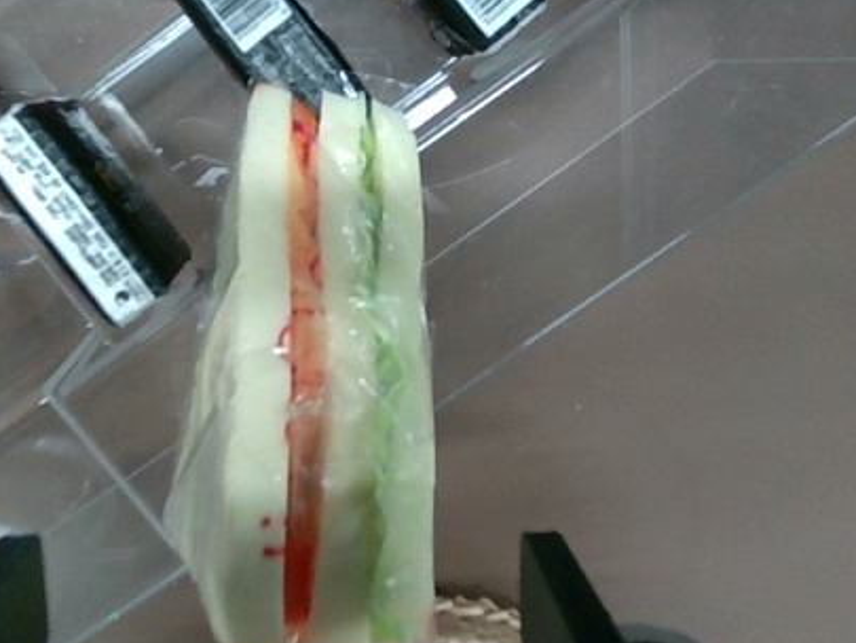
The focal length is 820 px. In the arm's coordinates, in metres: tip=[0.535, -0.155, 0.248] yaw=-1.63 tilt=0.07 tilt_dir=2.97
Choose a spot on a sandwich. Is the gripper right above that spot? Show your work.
Sandwich: at (301, 504)
Where the gripper would land: (295, 502)
Error right in the picture ≈ 0.001 m
Error up in the picture ≈ -0.002 m
Picture right, in the arm's axes = (cos(yaw), sin(yaw)) = (cos(-1.63), sin(-1.63)) = (-0.059, -0.998)
Picture up, in the arm's axes = (-sin(yaw), cos(yaw)) = (0.998, -0.059)
Move = error right * picture right + error up * picture up = 0.001 * (-0.059, -0.998) + (-0.002) * (0.998, -0.059) = (-0.002, -0.001) m
New position = tip + move = (0.535, -0.155) + (-0.002, -0.001) = (0.533, -0.156) m
Length of the move = sqrt((-0.002)^2 + (-0.001)^2) = 0.002 m
Lined up (within 0.02 m)? 0.002 < 0.02, so yes
